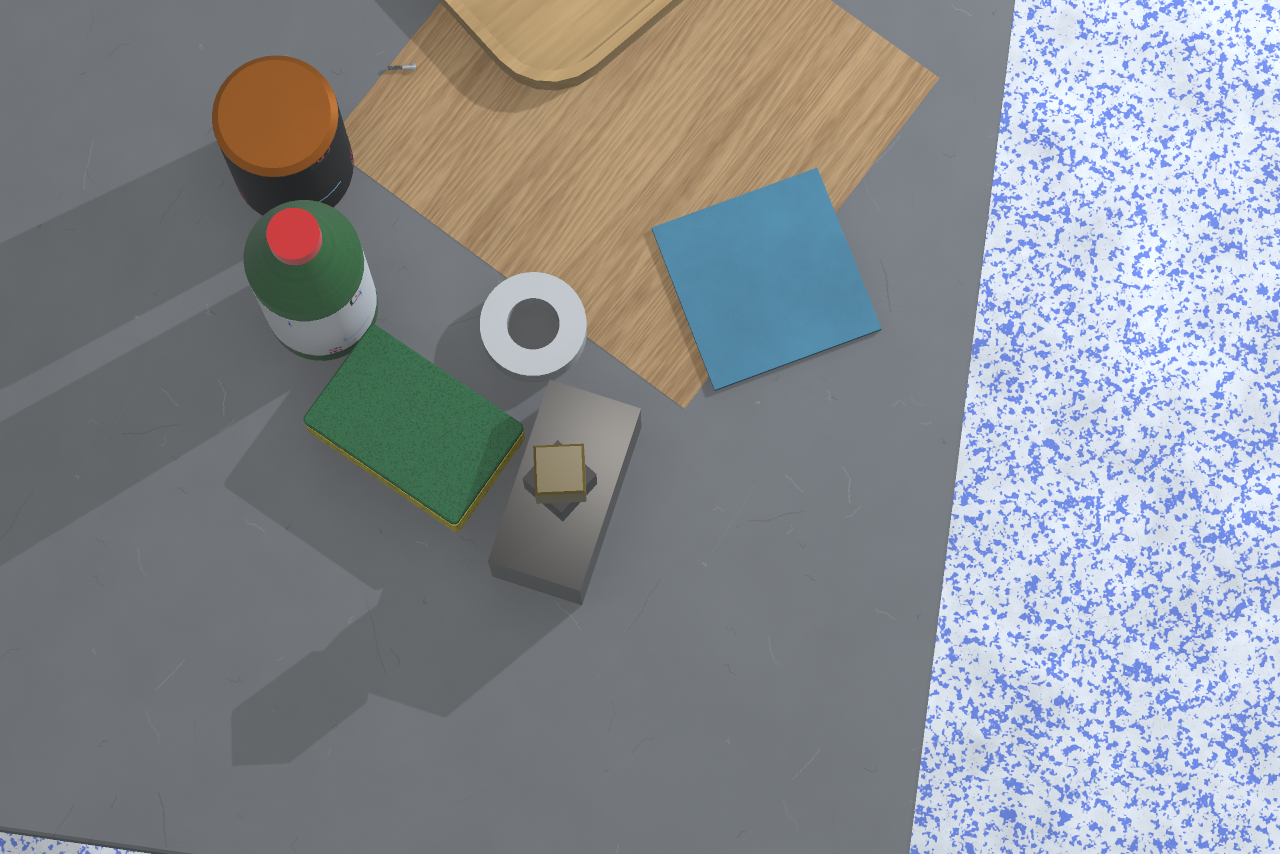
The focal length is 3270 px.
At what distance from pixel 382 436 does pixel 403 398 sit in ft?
0.086

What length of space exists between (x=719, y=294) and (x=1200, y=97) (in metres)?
0.876

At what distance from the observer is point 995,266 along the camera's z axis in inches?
106.52

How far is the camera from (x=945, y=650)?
8.661ft

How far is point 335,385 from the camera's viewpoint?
6.407 feet

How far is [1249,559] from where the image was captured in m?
2.655

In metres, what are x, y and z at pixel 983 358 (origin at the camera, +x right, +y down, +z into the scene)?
(0.283, -0.056, 2.690)

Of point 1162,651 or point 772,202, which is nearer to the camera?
point 772,202

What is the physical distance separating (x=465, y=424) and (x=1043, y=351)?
0.864m

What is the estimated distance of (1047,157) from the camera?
8.940 feet

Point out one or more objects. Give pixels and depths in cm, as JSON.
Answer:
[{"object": "can", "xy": [282, 134], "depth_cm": 190.3}, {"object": "bottle", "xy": [311, 279], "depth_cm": 185.5}]

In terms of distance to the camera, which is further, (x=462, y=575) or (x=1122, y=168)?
(x=1122, y=168)

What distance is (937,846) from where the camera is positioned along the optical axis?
2608mm

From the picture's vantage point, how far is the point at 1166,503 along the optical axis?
2.664 metres

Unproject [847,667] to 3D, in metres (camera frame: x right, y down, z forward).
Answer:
(0.124, 0.143, 1.949)

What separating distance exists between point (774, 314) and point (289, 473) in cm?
31.0

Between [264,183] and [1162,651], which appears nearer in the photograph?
[264,183]

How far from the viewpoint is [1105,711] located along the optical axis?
2630mm
